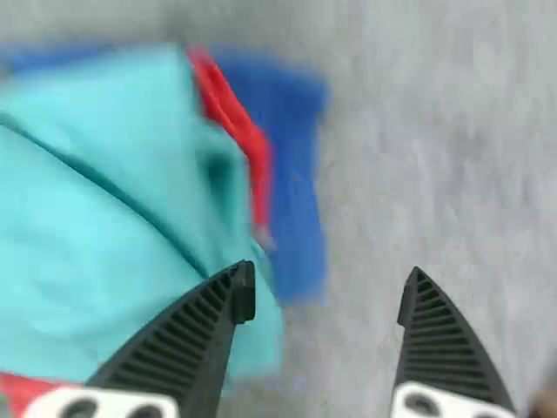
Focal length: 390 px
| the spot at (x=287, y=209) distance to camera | 0.233 metres |
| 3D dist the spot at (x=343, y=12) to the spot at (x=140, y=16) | 0.118 metres |
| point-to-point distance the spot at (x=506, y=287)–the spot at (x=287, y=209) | 0.136 metres |
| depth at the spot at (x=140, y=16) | 0.231 metres |
